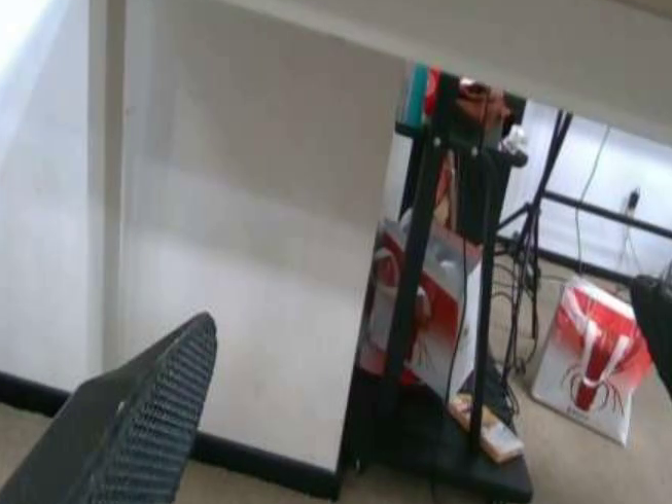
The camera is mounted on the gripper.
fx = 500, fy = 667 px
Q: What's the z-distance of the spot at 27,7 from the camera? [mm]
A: 846
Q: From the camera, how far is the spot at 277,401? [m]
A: 0.962
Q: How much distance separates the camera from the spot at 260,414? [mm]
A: 972
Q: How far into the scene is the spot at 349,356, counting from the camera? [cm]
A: 92.0
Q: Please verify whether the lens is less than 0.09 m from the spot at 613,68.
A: Nope
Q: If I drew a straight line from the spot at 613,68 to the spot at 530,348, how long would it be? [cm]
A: 168.8
